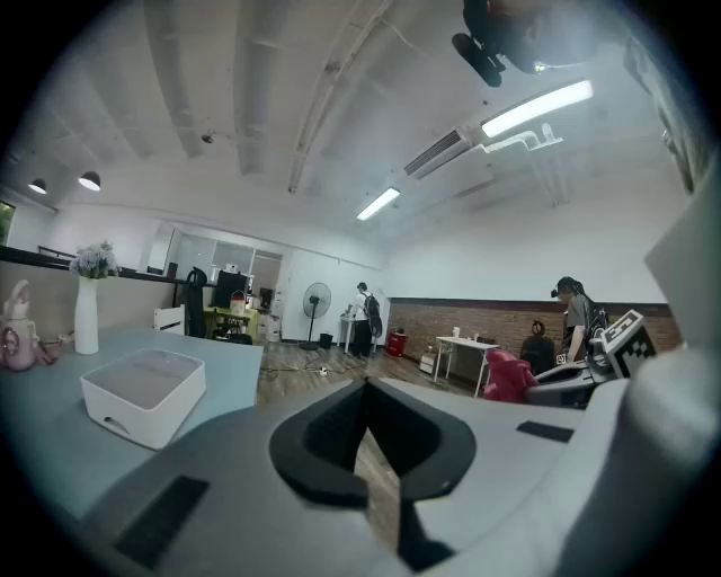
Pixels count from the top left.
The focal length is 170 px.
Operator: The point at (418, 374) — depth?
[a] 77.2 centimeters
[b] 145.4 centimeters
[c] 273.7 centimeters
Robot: c
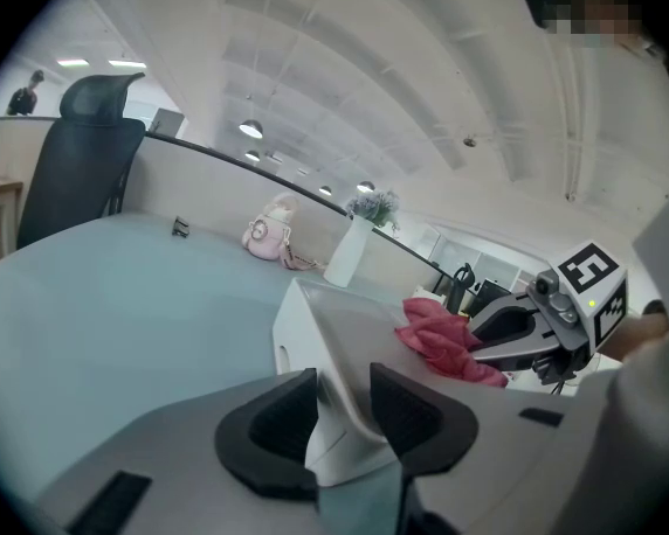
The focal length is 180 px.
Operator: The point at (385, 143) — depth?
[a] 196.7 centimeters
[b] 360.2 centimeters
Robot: b
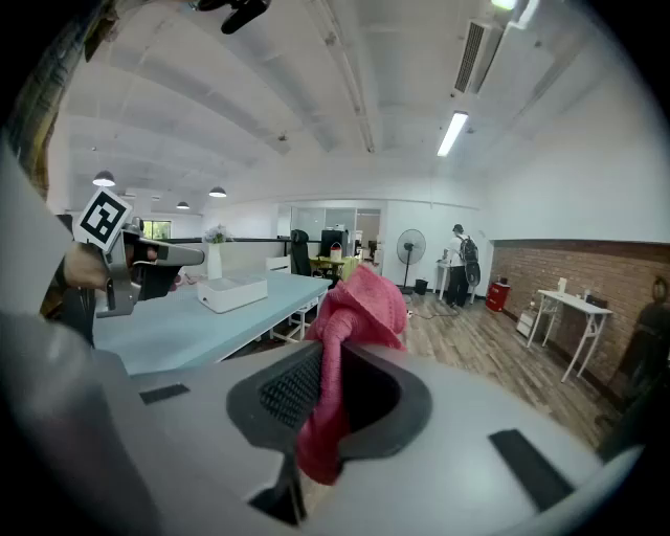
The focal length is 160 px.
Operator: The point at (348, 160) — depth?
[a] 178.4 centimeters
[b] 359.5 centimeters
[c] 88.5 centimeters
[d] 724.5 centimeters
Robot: b
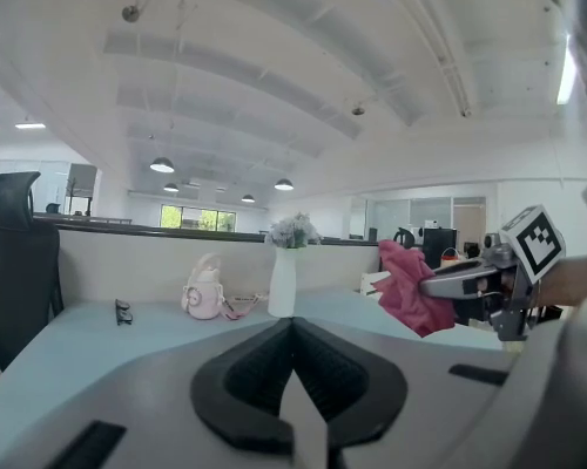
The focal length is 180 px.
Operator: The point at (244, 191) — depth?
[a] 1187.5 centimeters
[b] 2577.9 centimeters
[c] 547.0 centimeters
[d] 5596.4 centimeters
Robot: c
